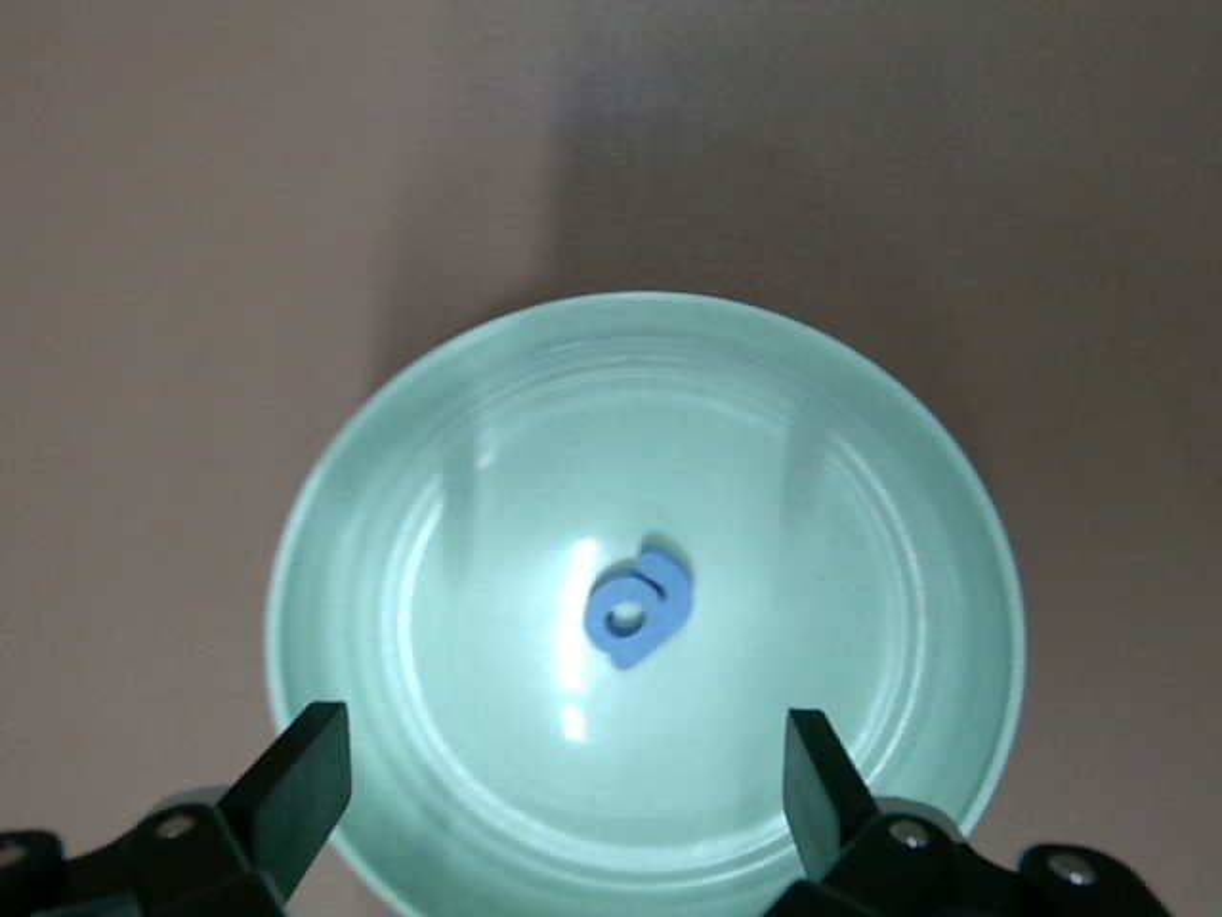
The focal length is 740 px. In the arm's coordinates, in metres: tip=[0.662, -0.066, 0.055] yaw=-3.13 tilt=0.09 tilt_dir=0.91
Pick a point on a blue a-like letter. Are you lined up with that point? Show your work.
Blue a-like letter: pixel (638, 612)
Where the gripper would land: (592, 648)
Error right in the image ≈ 0.014 m
Error up in the image ≈ 0.012 m
Image right, in the arm's axes = (cos(yaw), sin(yaw)) = (cos(-3.13), sin(-3.13)) = (-1.000, -0.012)
Image up, in the arm's axes = (-sin(yaw), cos(yaw)) = (0.012, -1.000)
Move = error right × image right + error up × image up = 0.014 × (-1.000, -0.012) + 0.012 × (0.012, -1.000) = (-0.014, -0.012) m
Goal = tip + move = (0.662, -0.066) + (-0.014, -0.012) = (0.648, -0.078) m
Distance to move = √((-0.014)² + (-0.012)²) = 0.018 m
Lined up (within 0.02 m)? 0.018 < 0.02, so yes
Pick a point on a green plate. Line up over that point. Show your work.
Green plate: pixel (478, 480)
Where the gripper would land: (592, 648)
Error right in the image ≈ -0.030 m
Error up in the image ≈ 0.051 m
Image right, in the arm's axes = (cos(yaw), sin(yaw)) = (cos(-3.13), sin(-3.13)) = (-1.000, -0.012)
Image up, in the arm's axes = (-sin(yaw), cos(yaw)) = (0.012, -1.000)
Move = error right × image right + error up × image up = -0.030 × (-1.000, -0.012) + 0.051 × (0.012, -1.000) = (0.031, -0.051) m
Goal = tip + move = (0.662, -0.066) + (0.031, -0.051) = (0.693, -0.117) m
Distance to move = √(0.031² + (-0.051)²) = 0.060 m
Lined up to begin with (within 0.02 m)? 0.060 ≥ 0.02, so no
